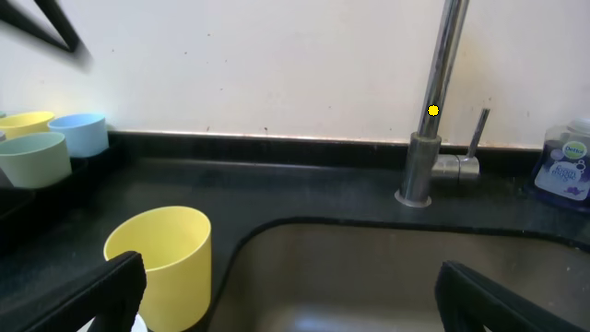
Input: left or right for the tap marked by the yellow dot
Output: right
